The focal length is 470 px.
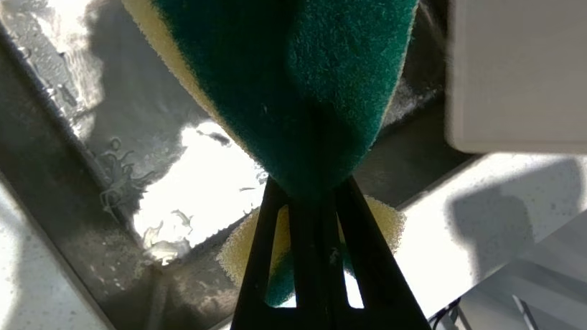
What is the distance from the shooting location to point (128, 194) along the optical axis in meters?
0.53

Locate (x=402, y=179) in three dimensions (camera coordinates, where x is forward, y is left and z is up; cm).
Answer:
(44.3, -10.1, -1.4)

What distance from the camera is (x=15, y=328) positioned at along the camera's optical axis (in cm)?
33.8

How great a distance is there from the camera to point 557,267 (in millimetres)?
715

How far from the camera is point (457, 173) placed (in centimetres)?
41.0

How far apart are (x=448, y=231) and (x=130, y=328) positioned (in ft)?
0.94

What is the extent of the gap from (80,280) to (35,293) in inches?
1.29

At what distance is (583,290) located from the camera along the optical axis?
687mm

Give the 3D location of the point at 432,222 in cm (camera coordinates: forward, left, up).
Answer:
(40.8, -12.0, -5.0)

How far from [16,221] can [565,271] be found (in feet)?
2.36

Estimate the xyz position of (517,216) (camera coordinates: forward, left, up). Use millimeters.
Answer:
(430, -203, -47)

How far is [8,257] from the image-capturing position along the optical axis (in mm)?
334

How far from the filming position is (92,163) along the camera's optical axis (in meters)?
0.52

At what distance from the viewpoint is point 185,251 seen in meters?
0.55

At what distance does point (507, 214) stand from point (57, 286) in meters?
0.39

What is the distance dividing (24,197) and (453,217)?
35.4cm

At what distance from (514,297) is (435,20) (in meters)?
0.59

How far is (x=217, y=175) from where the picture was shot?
54.5 cm
